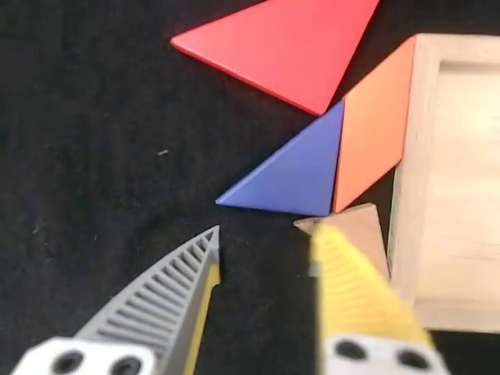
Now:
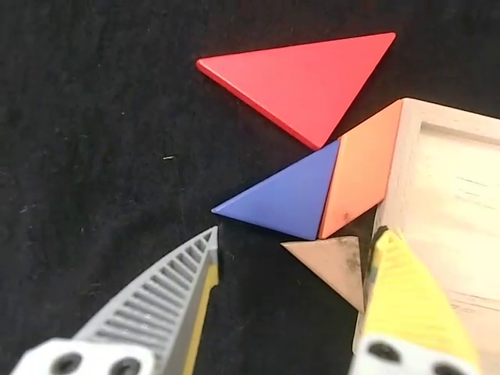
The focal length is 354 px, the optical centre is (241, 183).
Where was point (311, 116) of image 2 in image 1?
[307, 79]
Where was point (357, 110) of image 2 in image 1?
[362, 59]
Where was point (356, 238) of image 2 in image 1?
[374, 207]
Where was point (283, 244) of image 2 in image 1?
[296, 224]
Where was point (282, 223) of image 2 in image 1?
[291, 204]
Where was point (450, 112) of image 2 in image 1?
[474, 43]
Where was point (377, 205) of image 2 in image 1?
[395, 167]
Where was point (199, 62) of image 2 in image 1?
[173, 41]
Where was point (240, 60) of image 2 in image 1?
[217, 30]
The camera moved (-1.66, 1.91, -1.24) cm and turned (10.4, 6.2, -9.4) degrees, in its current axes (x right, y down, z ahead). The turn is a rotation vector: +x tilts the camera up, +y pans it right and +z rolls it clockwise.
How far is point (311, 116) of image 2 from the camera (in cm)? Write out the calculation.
Match in image 1: (307, 79)
Lens distortion: small
Corrected for the turn = (307, 79) rotated by (-10.4, -6.2, 9.4) degrees = (277, 155)
Parallax in y = 155 - 116 = 39 px
Pixels from centre = 155 - 183 = -28 px
Depth = (focal length * move down - pixels from centre * move ahead) / parallax = (354 * 1.91 - (-28) * (-1.24)) / 39 = (676.14 - 34.72) / 39 = 641.42 / 39 = 16.4 cm
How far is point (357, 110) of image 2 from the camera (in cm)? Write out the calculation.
Match in image 1: (362, 59)
Lens distortion: small
Corrected for the turn = (362, 59) rotated by (-10.4, -6.2, 9.4) degrees = (329, 147)
Parallax in y = 147 - 110 = 37 px
Pixels from centre = 147 - 183 = -36 px
Depth = (focal length * move down - pixels from centre * move ahead) / parallax = (354 * 1.91 - (-36) * (-1.24)) / 37 = (676.14 - 44.64) / 37 = 631.5 / 37 = 17.1 cm
